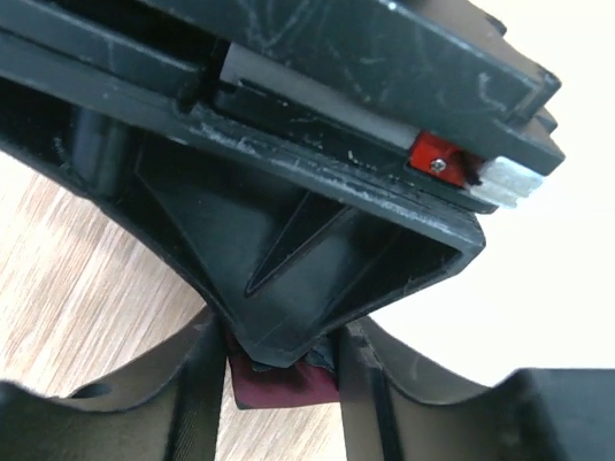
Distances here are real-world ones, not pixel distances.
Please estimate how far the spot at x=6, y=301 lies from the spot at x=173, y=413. 4.4 inches
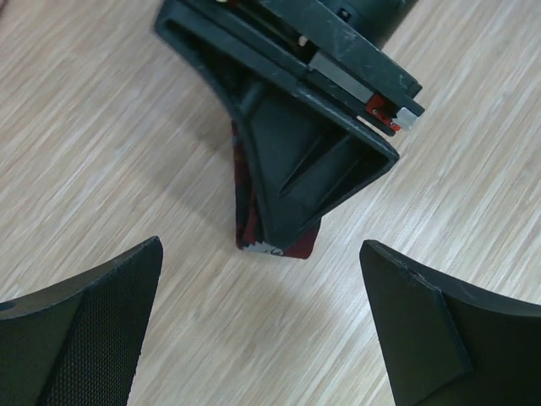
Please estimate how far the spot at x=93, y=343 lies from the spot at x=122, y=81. 7.4 inches
